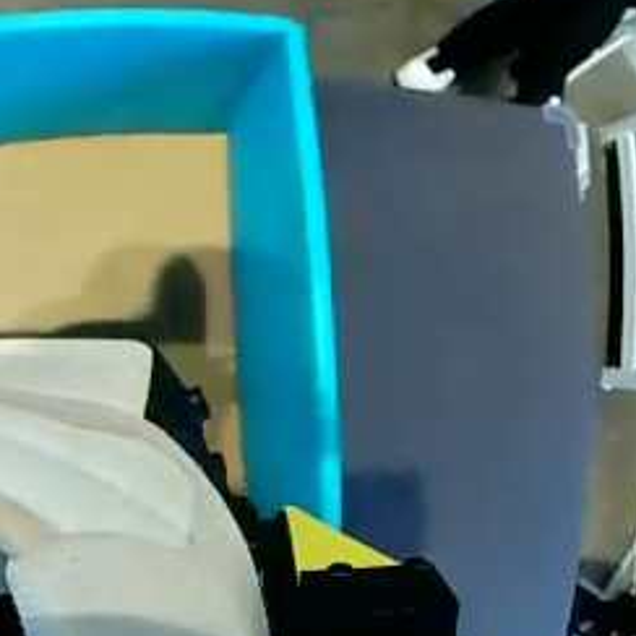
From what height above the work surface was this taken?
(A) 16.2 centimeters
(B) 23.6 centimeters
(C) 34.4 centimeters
C
